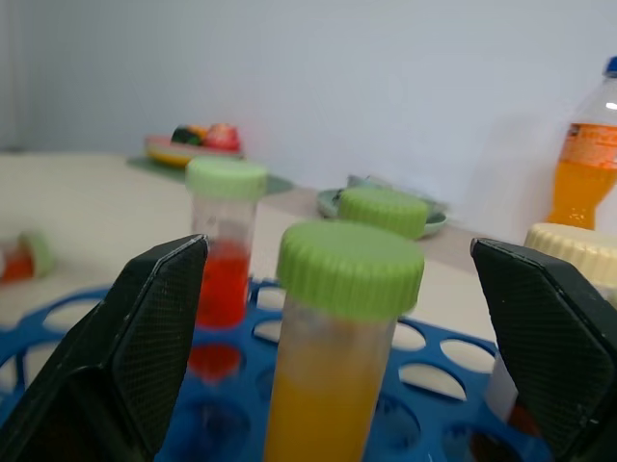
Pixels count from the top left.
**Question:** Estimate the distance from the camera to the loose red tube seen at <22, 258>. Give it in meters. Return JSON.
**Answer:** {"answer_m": 0.261}

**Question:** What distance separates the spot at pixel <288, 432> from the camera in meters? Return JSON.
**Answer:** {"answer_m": 0.096}

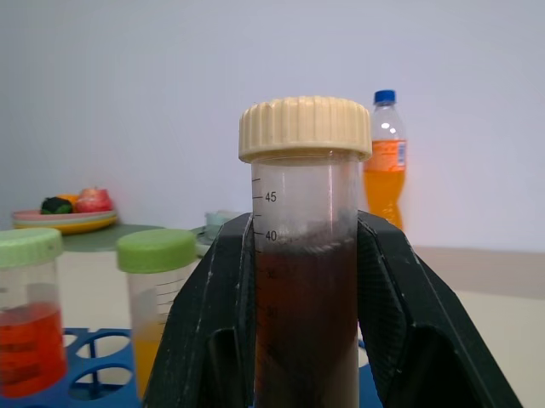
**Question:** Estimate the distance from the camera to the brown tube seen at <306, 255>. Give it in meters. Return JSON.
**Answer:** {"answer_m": 0.077}

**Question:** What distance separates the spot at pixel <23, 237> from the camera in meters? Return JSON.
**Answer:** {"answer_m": 0.148}

